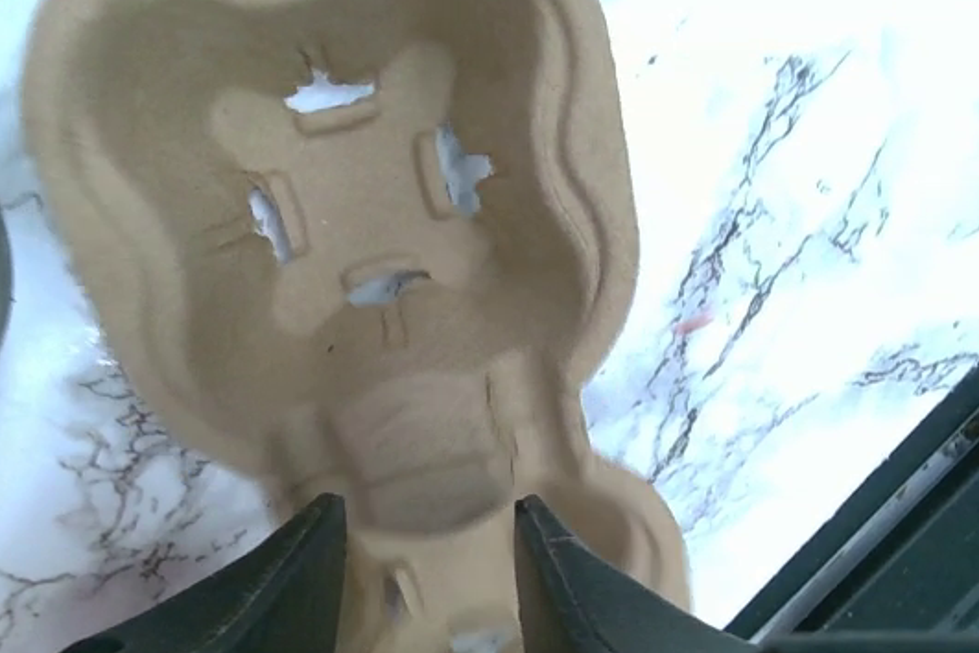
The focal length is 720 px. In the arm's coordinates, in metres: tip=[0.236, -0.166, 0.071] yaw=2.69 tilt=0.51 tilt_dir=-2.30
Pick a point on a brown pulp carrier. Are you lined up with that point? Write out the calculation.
Brown pulp carrier: at (362, 246)
Going straight down, the gripper lands at: (427, 511)
Offset right in the image ≈ -0.009 m
Offset up in the image ≈ 0.046 m
Image right, in the arm's axes = (cos(yaw), sin(yaw)) = (cos(2.69), sin(2.69)) = (-0.900, 0.436)
Image up, in the arm's axes = (-sin(yaw), cos(yaw)) = (-0.436, -0.900)
Move = offset right × image right + offset up × image up = -0.009 × (-0.900, 0.436) + 0.046 × (-0.436, -0.900) = (-0.012, -0.045) m
New position = tip + move = (0.236, -0.166) + (-0.012, -0.045) = (0.224, -0.211) m
Length of the move = √((-0.012)² + (-0.045)²) = 0.047 m
Lined up (within 0.02 m)? 0.047 ≥ 0.02, so no
